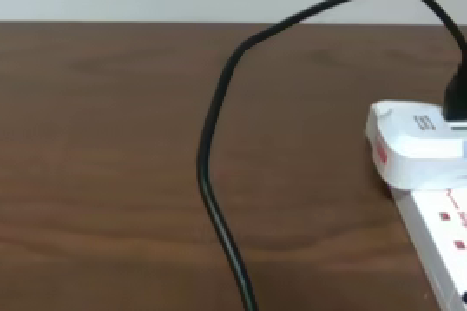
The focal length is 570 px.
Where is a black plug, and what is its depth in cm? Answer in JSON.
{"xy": [460, 94], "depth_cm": 33.7}
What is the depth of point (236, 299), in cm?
29.9
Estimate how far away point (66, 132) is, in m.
0.435
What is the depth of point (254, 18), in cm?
62.1
